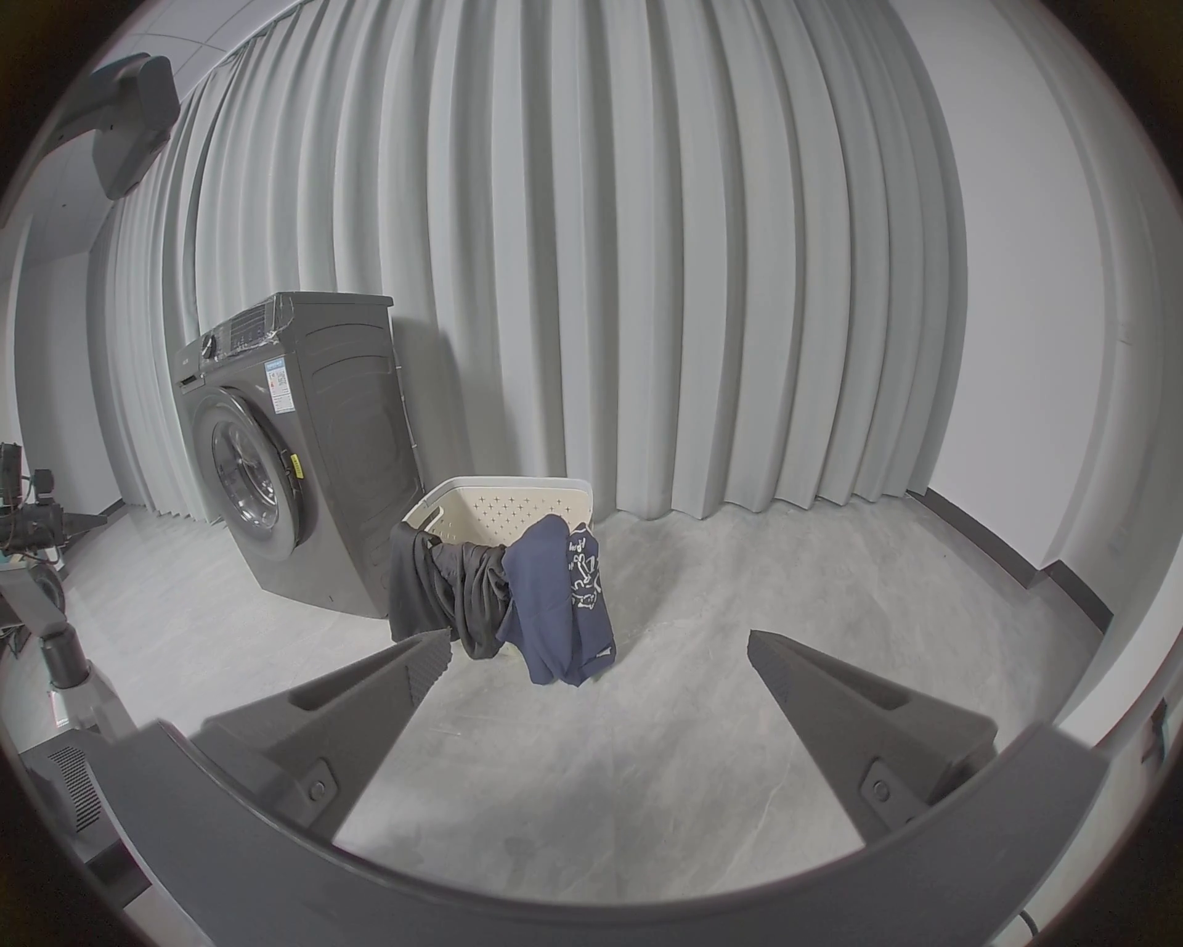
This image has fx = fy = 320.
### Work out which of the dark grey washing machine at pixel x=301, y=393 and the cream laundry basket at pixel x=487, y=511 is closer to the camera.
The dark grey washing machine, by the look of it.

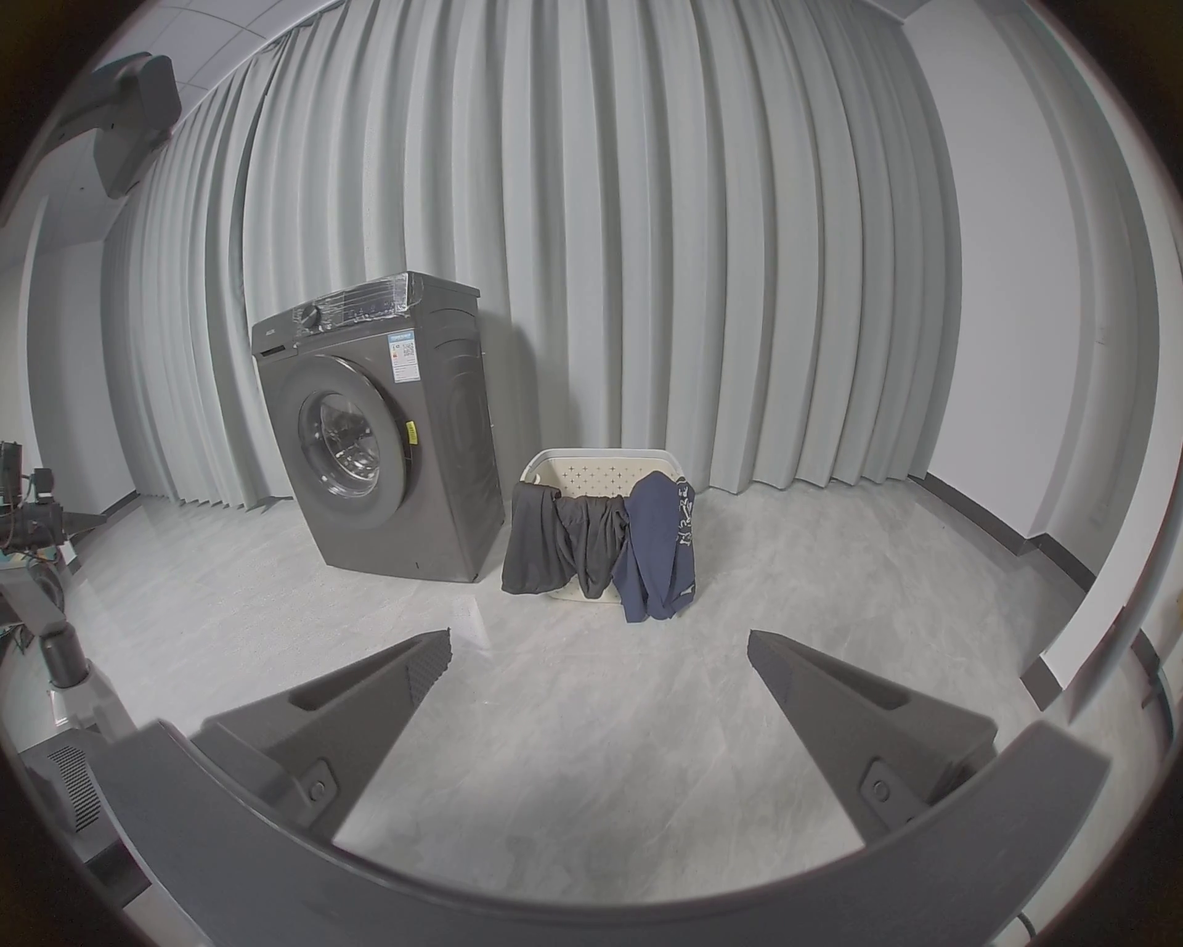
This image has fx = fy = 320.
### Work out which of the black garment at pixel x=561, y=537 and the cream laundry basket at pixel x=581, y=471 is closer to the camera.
The black garment, by the look of it.

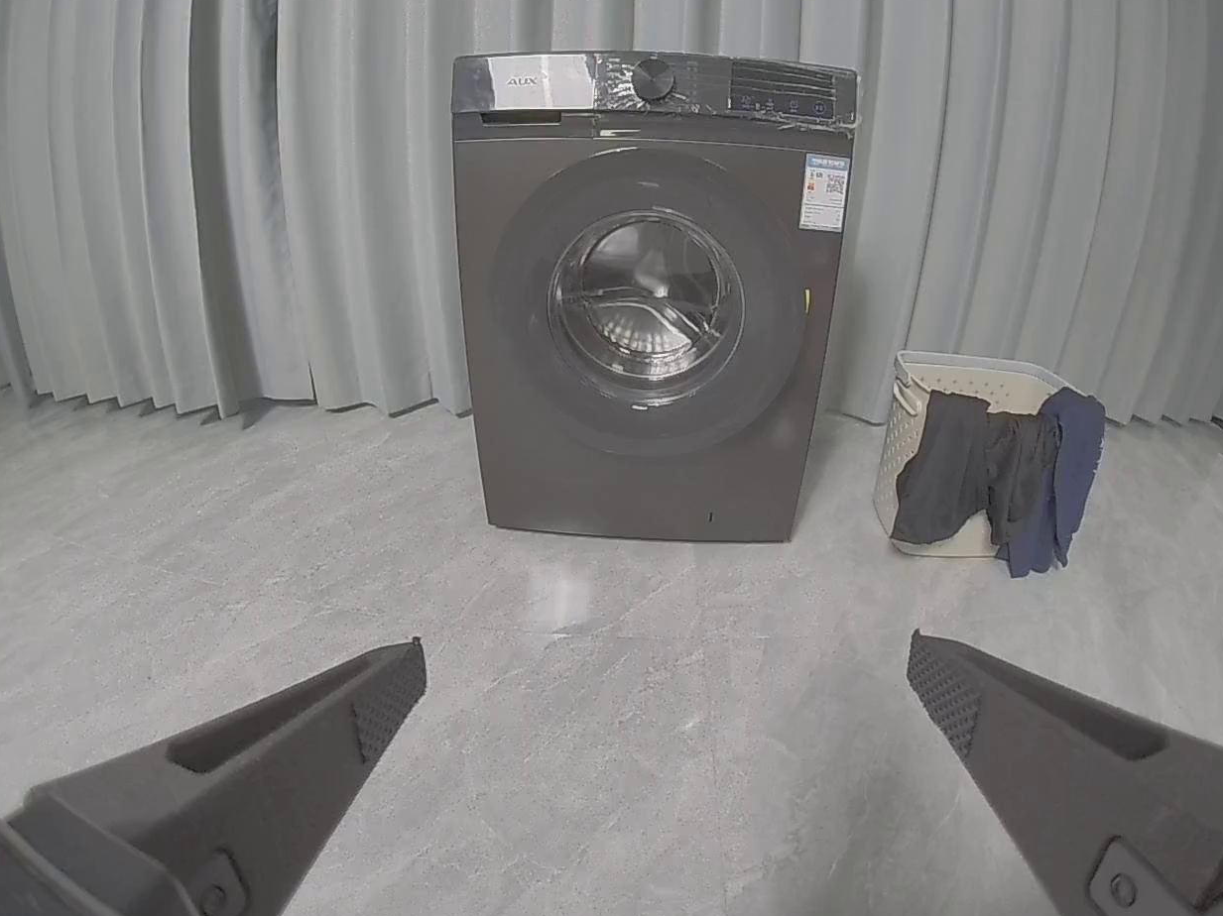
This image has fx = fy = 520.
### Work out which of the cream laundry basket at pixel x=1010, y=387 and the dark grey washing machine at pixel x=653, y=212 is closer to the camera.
The dark grey washing machine, by the look of it.

